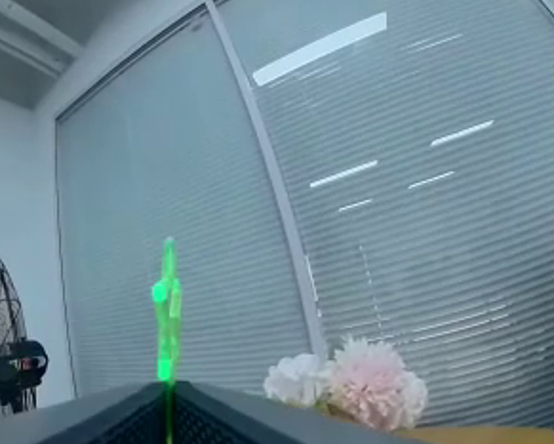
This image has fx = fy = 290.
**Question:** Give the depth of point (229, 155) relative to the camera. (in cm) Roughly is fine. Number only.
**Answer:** 98

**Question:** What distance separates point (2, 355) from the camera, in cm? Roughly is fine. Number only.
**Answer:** 54

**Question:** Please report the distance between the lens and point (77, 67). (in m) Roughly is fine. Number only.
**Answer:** 1.38

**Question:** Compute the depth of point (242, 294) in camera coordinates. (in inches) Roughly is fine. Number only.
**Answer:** 35

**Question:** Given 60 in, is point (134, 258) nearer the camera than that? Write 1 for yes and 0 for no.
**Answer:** 1

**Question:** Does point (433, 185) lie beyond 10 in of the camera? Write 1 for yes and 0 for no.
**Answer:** 1

